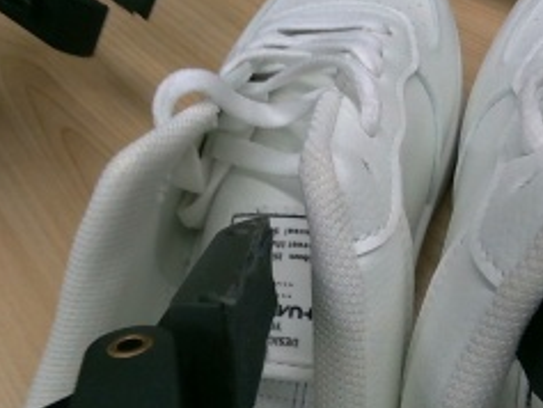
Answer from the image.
1. If you stretched a string from pixel (324, 310) straight to pixel (150, 367), how long would it be? Answer in a sentence.
Pixel (324, 310) and pixel (150, 367) sit about 3.1 centimetres from each other.
2. What's the camera depth reading for pixel (443, 212)? Answer in a sentence.
The distance from the camera to pixel (443, 212) comes out to 19.2 centimetres.
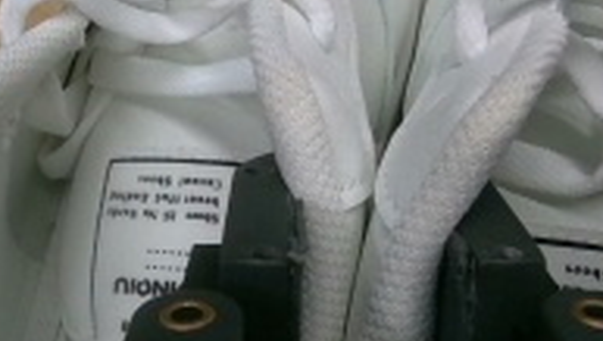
3. If you stretched a string from pixel (289, 92) straight to pixel (417, 179), how long would it be? Answer in a sentence.
Pixel (289, 92) and pixel (417, 179) sit about 2.3 centimetres from each other.
4. What's the camera depth reading for pixel (388, 45)? Answer in a sentence.
The distance from the camera to pixel (388, 45) comes out to 16.0 centimetres.
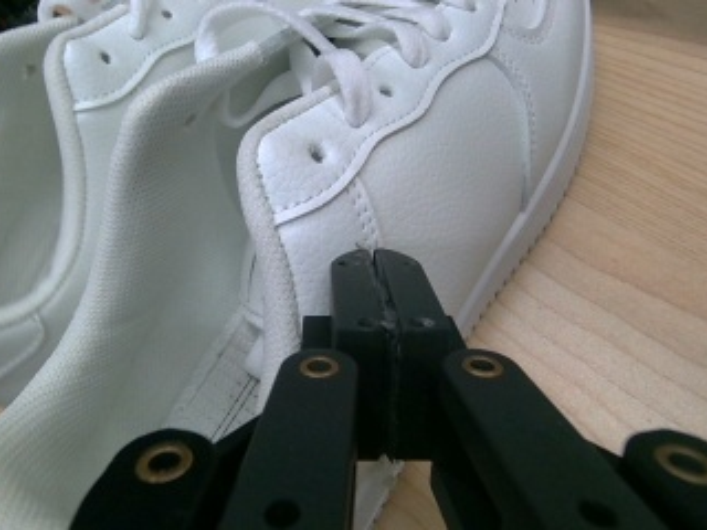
5. If you stretched a string from pixel (703, 93) straight to pixel (562, 237), how long would it be? Answer in a sentence.
Pixel (703, 93) and pixel (562, 237) sit about 8.0 centimetres from each other.
6. What's the camera depth reading for pixel (465, 425)? Answer in a sentence.
The distance from the camera to pixel (465, 425) comes out to 6.4 centimetres.
